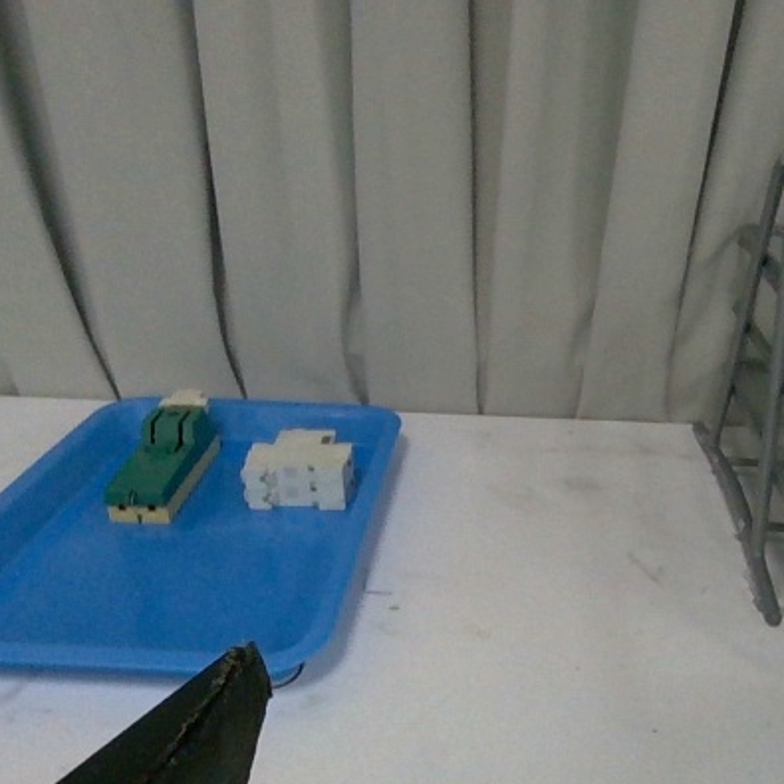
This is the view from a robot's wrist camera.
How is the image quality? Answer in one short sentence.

The image is somewhat grainy and soft, but the main objects are easy to make out.

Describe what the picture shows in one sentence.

A blue tray holding a green and cream switch-like object and a white block-shaped device sits on a white surface, with a grey curtain behind and part of a grey rack on the right.

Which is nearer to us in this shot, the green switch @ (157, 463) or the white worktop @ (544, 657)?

the white worktop

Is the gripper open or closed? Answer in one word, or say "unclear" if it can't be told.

Unclear

